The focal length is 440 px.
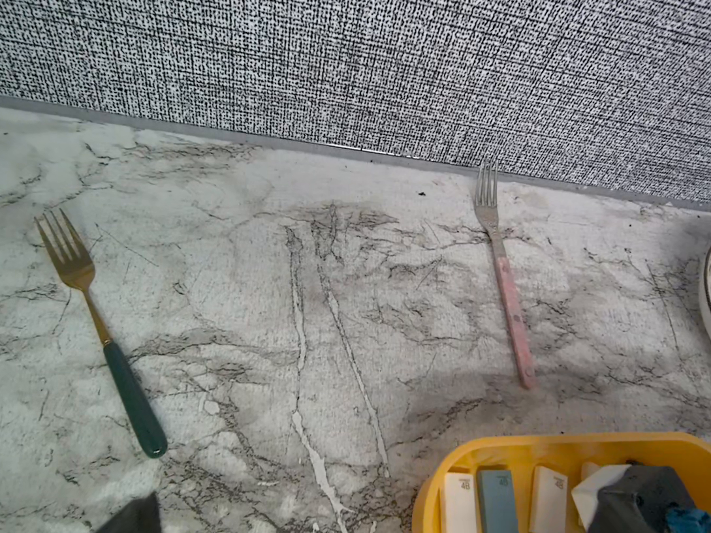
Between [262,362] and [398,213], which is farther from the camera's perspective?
[398,213]

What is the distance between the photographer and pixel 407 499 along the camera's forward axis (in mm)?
311

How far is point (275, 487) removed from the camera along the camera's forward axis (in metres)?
0.30

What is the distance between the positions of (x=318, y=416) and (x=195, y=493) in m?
0.09

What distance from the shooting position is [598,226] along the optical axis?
1.509 ft

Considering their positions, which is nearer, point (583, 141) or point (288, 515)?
point (288, 515)

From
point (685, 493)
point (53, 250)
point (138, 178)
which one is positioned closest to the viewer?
point (685, 493)

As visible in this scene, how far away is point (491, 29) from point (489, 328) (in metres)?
0.24

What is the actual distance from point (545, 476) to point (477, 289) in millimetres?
152

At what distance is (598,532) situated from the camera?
8.0cm

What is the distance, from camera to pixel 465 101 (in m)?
0.43

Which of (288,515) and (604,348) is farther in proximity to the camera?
(604,348)

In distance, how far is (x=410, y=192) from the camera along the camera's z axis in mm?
433

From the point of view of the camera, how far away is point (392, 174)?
43.8 centimetres

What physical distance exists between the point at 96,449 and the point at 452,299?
0.946 ft

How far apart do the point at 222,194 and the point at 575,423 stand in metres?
0.35

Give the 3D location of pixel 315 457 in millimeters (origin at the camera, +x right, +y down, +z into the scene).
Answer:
(-28, 128, 312)

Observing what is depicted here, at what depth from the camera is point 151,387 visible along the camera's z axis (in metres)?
0.31

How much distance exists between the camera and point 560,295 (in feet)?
1.35

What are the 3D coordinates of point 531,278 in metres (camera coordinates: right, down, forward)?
(0.168, 0.011, 0.414)

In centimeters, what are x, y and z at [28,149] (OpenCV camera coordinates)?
(-27.4, -9.2, 37.5)

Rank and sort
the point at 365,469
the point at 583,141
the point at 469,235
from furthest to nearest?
1. the point at 583,141
2. the point at 469,235
3. the point at 365,469

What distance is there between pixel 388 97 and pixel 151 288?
0.882ft
